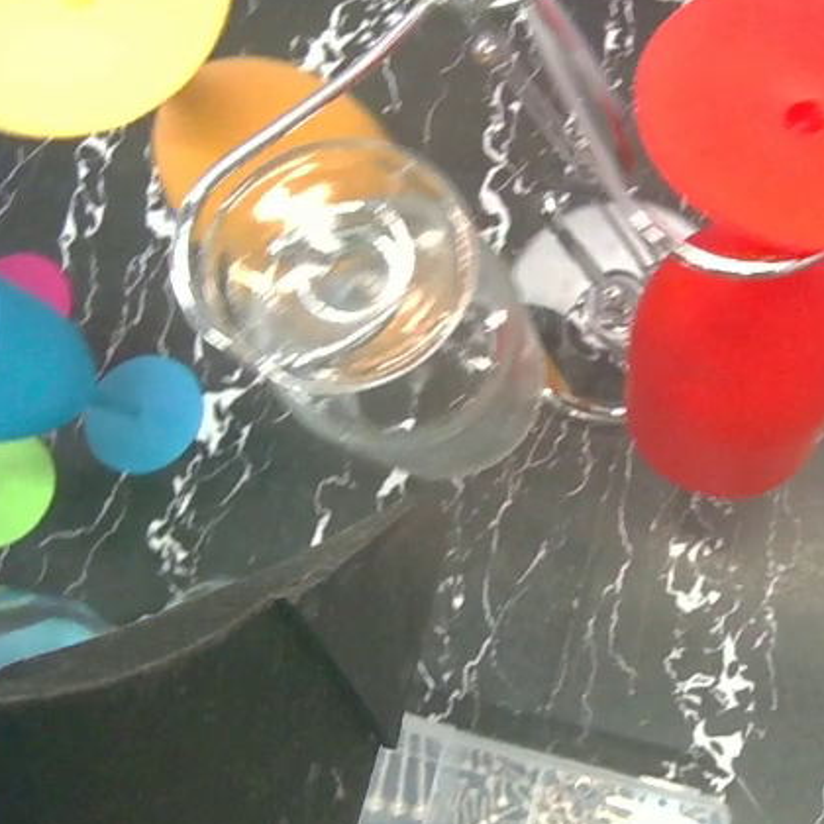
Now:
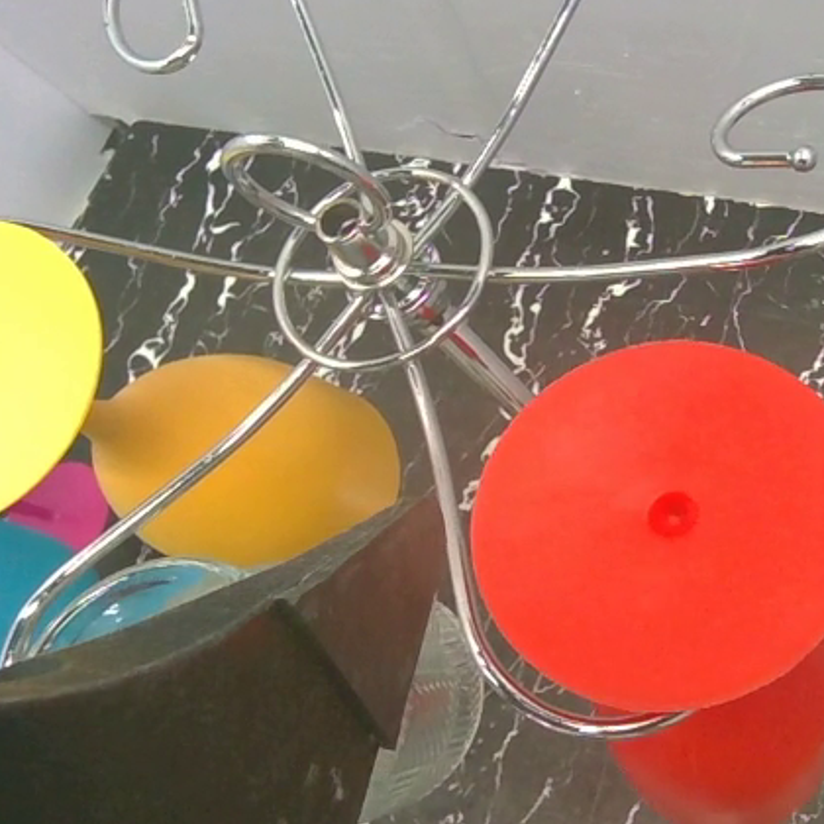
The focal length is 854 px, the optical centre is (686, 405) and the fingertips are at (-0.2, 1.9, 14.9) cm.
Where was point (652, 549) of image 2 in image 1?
[784, 139]
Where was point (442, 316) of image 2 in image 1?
out of view
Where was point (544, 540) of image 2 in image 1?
[695, 122]
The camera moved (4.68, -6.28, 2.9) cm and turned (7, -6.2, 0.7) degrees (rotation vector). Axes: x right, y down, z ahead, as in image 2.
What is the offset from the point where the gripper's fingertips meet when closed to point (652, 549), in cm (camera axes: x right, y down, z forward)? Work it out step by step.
Same point in image 1: (784, 139)
Lens distortion: small
Corrected for the turn = (784, 139) rotated by (-7, 6.2, -0.7) degrees = (872, 244)
Parallax in y = 244 - 549 = -305 px
Pixels from centre = 244 - 405 = -161 px
Depth = (focal length * move down - pixels from centre * move ahead) / parallax = (854 * (-6.28) - (-161) * 2.9) / (-305) = (-5363.12 - (-466.9)) / (-305) = -4896.22 / (-305) = 16.1 cm
Right of the camera = (x - centre x) * depth / focal length = (652 - 686) * 16.1 / 854 = -0.6 cm
Down from the camera = (y - centre y) * depth / focal length = (549 - 405) * 16.1 / 854 = 2.7 cm
From the fingertips = (right, down, depth) - fingertips = (-0.6, 2.7, 16.1) - (-0.2, 1.9, 14.9) = (-0.4, 0.8, 1.2) cm
Would the fingertips close on that exact spot? maybe
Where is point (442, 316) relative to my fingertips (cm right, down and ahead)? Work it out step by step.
Same point in image 1: out of view, so can't triangulate
Depth by eye ~ 21.9 cm
Right of the camera = (x - centre x) * depth / focal length = (442 - 686) * 21.9 / 854 = -6.3 cm
Down from the camera = (y - centre y) * depth / focal length = (316 - 405) * 21.9 / 854 = -2.3 cm
From the fingertips = (right, down, depth) - fingertips = (-6.3, -2.3, 21.9) - (-0.2, 1.9, 14.9) = (-6.1, -4.2, 7.0) cm
Would the fingertips close on that exact spot? no
